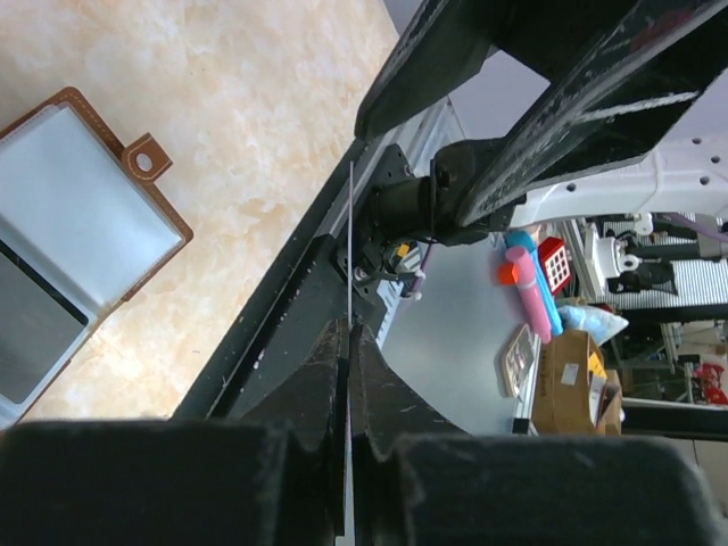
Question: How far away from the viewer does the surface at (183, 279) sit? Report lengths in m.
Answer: 0.323 m

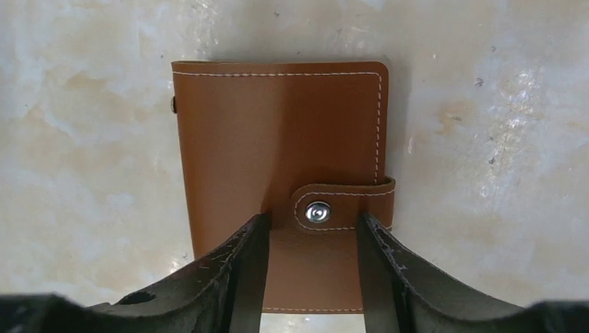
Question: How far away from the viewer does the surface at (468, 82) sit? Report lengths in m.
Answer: 0.136 m

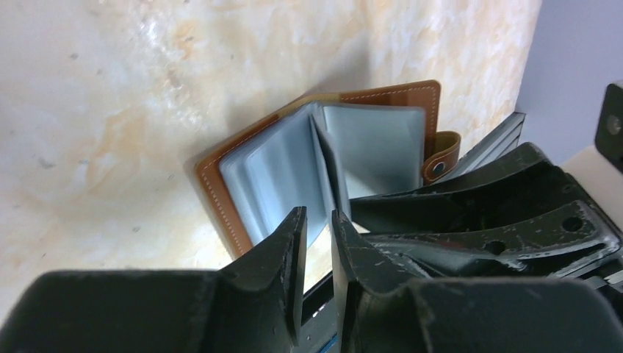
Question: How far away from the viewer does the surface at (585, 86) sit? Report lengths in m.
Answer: 0.490 m

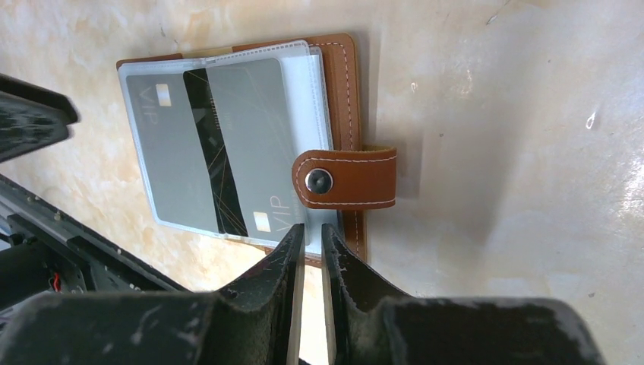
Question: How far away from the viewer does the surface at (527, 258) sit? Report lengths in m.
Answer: 0.112 m

